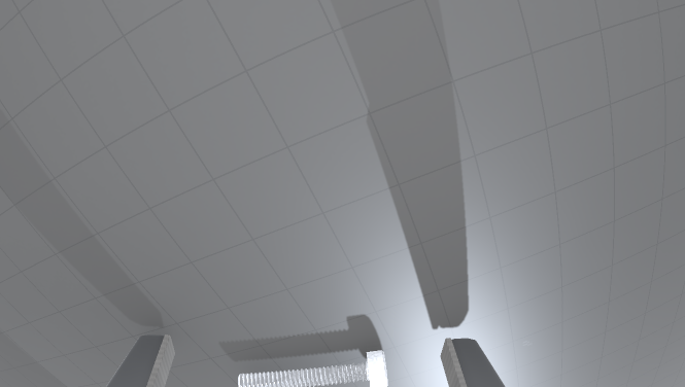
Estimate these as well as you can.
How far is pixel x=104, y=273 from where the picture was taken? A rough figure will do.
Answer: 3 inches.
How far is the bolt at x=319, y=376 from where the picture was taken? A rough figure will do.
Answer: 4 inches.
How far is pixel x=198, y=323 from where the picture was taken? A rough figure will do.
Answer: 4 inches.
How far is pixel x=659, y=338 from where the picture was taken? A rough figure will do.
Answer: 5 inches.
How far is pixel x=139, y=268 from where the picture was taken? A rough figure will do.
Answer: 3 inches.
